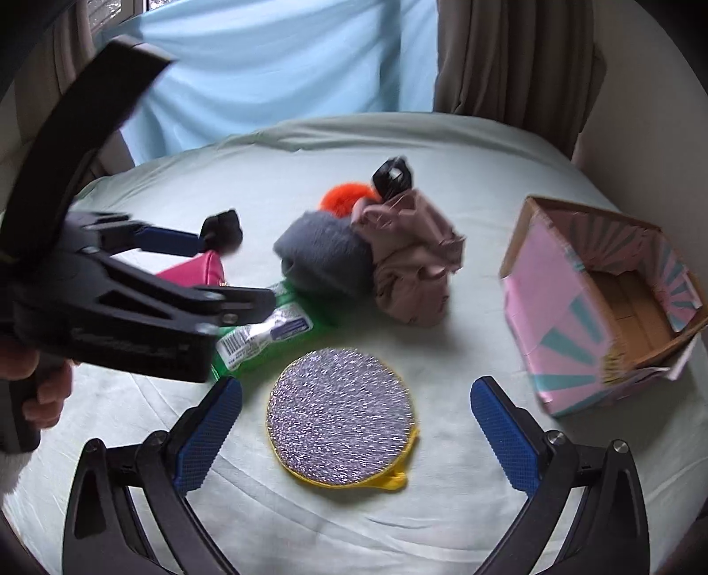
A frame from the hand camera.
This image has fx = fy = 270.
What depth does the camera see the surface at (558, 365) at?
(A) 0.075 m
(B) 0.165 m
(B)

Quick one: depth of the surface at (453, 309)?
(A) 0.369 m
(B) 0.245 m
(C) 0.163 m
(B)

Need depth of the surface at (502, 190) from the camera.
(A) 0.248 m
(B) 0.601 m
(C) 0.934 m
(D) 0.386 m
(D)

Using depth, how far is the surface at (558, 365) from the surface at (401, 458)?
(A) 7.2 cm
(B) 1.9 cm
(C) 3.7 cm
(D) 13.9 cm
(D)

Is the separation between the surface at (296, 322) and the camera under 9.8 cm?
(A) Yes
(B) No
(B)

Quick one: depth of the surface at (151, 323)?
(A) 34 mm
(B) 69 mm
(B)

